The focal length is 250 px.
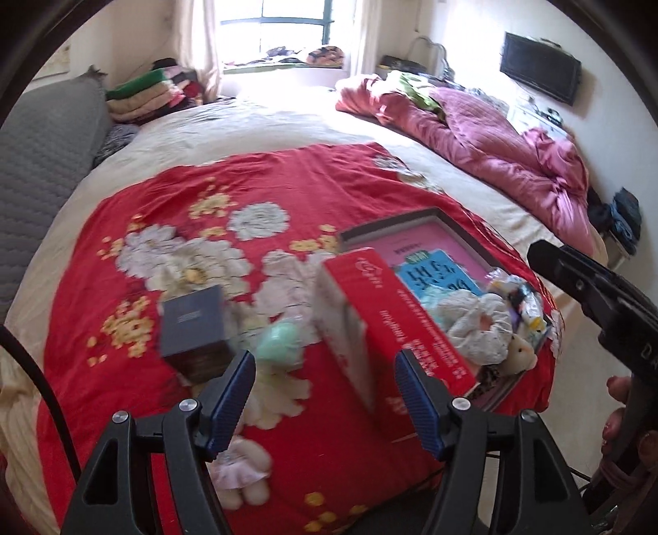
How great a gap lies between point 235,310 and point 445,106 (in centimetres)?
113.2

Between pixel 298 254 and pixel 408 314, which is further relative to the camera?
pixel 298 254

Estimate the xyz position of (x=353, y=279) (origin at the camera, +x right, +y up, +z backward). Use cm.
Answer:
(2.5, 0.8, -22.9)

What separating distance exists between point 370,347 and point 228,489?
0.599 ft

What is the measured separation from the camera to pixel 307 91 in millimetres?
1462

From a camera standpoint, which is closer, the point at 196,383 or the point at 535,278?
the point at 196,383

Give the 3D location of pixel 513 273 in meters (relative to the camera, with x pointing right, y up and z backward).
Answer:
(0.337, 0.025, -0.364)

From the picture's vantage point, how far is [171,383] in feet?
0.766

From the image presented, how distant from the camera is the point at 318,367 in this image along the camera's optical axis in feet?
0.845

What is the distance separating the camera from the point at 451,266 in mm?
367

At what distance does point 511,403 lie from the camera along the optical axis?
0.235m

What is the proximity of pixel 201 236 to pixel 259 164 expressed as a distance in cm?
26.1

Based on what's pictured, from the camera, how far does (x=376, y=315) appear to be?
0.682 feet

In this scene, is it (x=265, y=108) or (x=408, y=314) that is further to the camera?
(x=265, y=108)

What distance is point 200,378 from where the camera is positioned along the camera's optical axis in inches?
9.36

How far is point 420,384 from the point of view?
0.288ft

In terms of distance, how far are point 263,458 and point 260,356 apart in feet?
0.322
